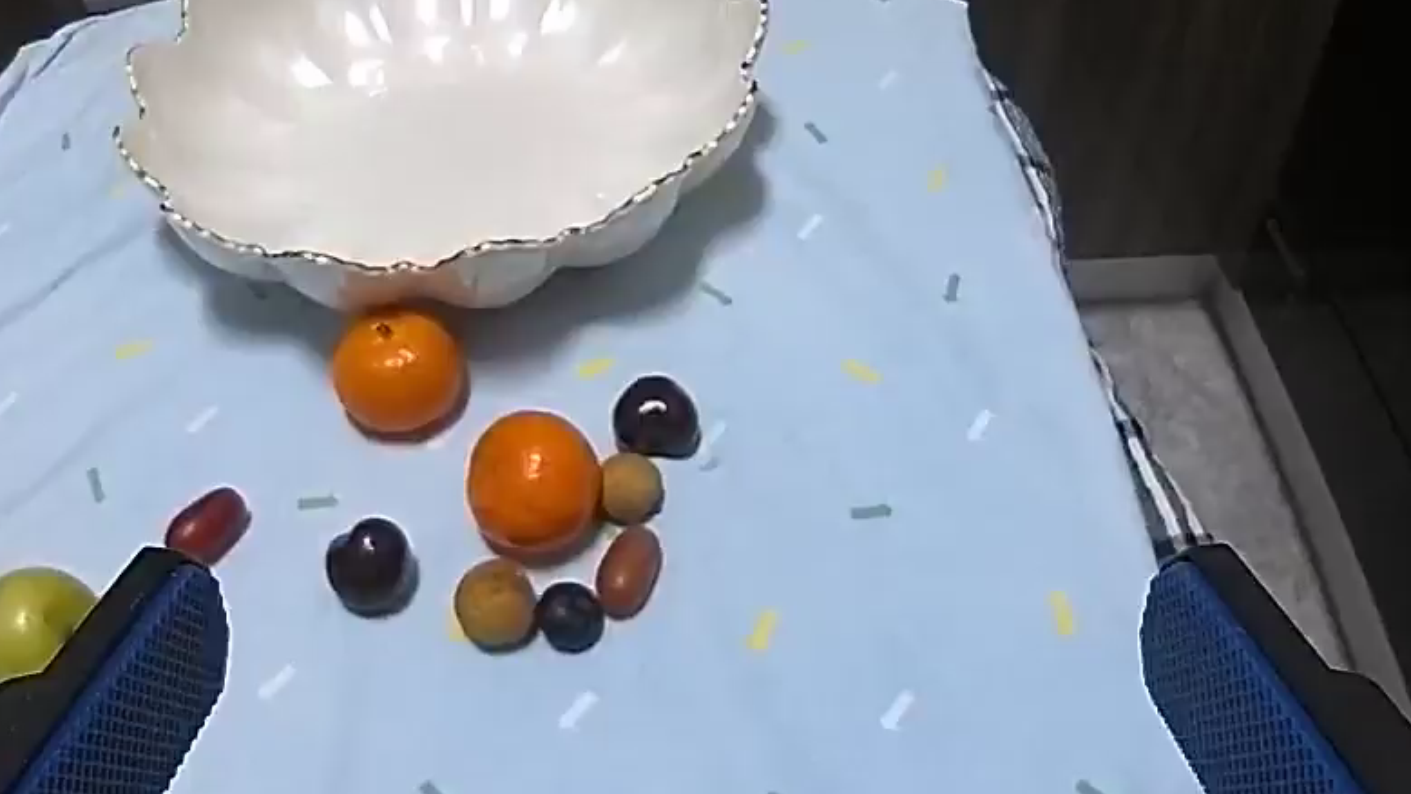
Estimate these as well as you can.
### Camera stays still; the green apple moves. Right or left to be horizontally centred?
Right.

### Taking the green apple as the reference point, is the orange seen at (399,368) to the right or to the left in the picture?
Right.

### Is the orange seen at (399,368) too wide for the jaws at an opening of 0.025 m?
Yep.

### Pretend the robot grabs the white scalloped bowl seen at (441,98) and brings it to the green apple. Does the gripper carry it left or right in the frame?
Left.

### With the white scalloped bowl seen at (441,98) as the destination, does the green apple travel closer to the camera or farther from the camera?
Farther.

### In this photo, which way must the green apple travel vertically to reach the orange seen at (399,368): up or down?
Up.

